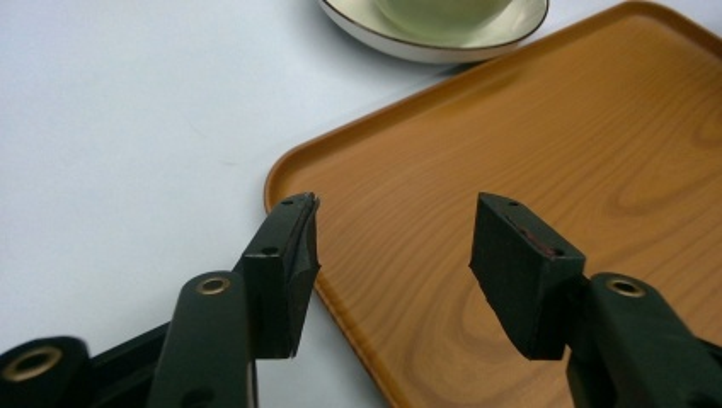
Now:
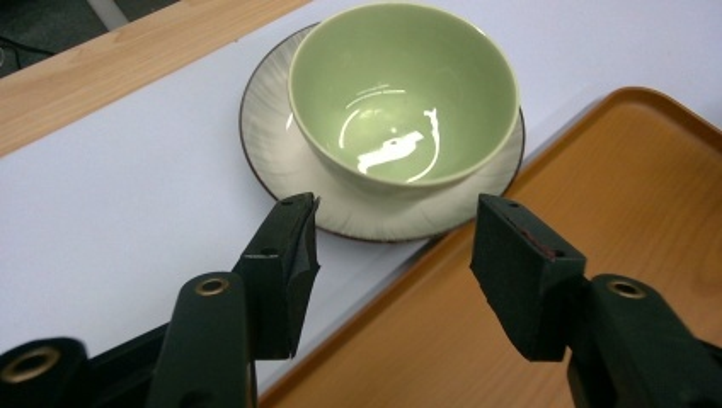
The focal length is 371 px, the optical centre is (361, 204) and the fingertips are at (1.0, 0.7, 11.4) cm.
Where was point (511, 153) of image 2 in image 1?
[537, 5]
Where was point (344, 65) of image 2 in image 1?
out of view
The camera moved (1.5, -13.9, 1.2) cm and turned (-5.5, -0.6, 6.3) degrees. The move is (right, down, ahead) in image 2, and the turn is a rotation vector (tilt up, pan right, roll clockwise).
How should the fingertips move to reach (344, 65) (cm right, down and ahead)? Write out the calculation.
Match in image 1: out of view, so can't triangulate
Depth ≈ 23.8 cm
Right of the camera = (x - centre x) * depth / focal length = (344 - 361) * 23.8 / 371 = -1.1 cm
Down from the camera = (y - centre y) * depth / focal length = (65 - 204) * 23.8 / 371 = -8.9 cm
From the fingertips = (right, down, depth) - fingertips = (-1.1, -8.9, 23.8) - (1.0, 0.7, 11.4) = (-2.1, -9.6, 12.4) cm
Between the fingers? no
